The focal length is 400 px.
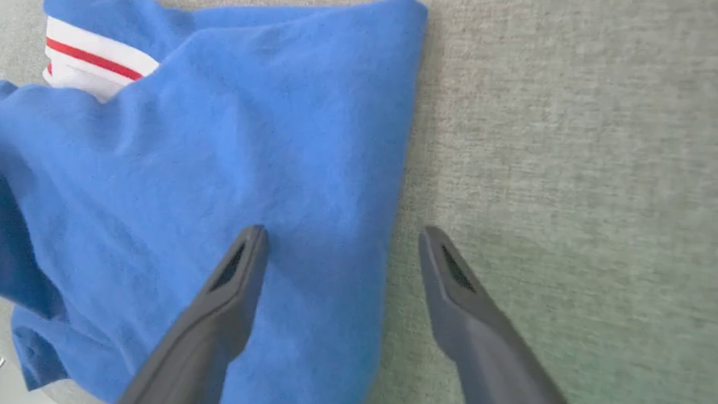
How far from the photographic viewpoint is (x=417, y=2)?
12.1cm

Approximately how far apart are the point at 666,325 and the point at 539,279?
3.0 centimetres

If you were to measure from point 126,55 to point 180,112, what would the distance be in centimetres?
5.6

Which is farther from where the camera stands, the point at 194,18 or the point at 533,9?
the point at 194,18

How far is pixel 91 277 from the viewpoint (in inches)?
5.95

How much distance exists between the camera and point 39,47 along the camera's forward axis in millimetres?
239

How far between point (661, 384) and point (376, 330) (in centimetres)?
7.3

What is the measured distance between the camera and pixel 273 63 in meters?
0.123

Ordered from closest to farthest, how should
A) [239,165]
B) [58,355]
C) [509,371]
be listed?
[509,371] < [239,165] < [58,355]

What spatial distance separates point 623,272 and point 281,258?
9.2 cm

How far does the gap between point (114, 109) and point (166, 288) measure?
0.075m

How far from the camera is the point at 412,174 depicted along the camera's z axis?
126mm

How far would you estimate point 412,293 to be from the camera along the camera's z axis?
0.414 ft

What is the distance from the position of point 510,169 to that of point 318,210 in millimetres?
56

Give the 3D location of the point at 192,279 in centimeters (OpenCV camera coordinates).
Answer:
(-5.4, 2.5, 12.8)

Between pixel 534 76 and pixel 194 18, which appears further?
pixel 194 18

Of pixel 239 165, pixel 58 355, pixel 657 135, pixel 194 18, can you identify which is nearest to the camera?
pixel 657 135

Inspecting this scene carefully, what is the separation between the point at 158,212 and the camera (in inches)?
5.16

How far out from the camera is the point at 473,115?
119 mm

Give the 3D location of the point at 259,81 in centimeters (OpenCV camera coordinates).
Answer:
(-3.2, -3.9, 12.5)

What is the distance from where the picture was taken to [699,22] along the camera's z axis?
0.322ft

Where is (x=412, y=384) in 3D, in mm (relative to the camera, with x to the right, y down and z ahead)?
(17, 57, 128)
